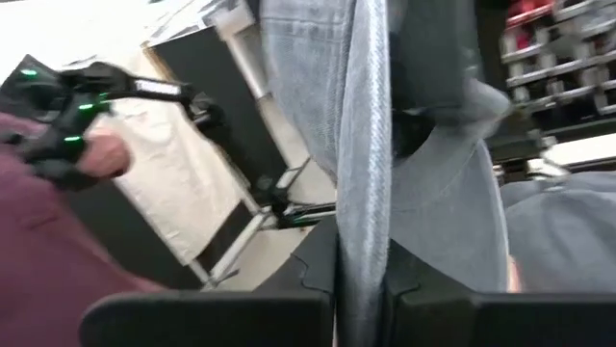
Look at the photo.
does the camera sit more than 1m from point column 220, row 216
yes
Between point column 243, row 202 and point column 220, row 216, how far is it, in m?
0.305
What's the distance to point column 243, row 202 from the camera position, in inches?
112.4
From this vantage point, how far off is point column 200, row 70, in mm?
2722
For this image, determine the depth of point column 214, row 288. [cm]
234.8
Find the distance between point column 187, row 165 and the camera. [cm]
241.3
